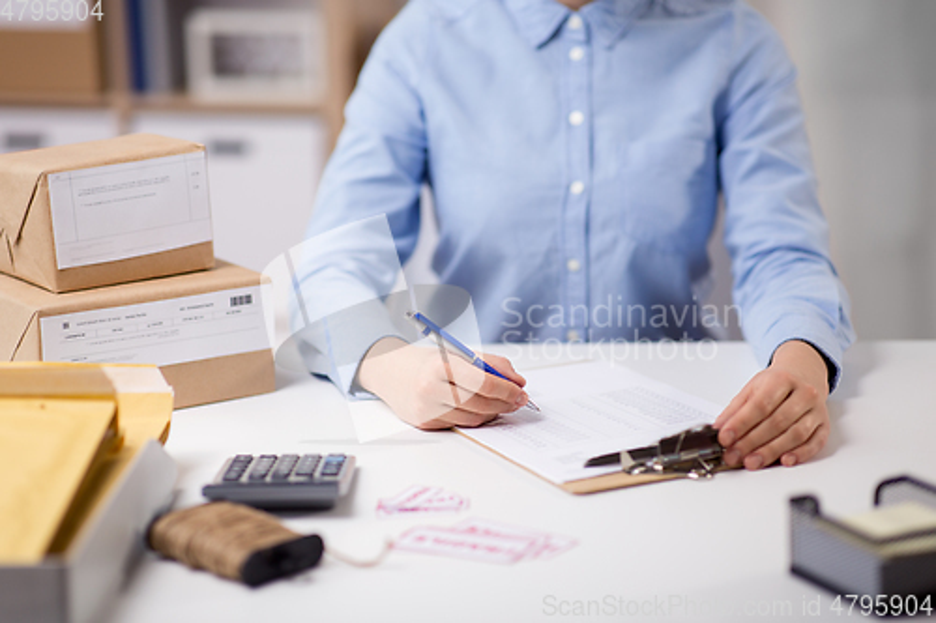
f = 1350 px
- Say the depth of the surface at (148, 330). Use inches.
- 47.9 in
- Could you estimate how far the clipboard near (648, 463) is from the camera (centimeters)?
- 105.0 cm
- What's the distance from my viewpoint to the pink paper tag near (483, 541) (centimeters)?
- 94.4 cm
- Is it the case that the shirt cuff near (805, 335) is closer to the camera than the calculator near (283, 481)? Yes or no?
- no
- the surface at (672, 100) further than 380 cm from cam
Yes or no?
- no
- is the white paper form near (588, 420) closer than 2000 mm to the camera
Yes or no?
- yes
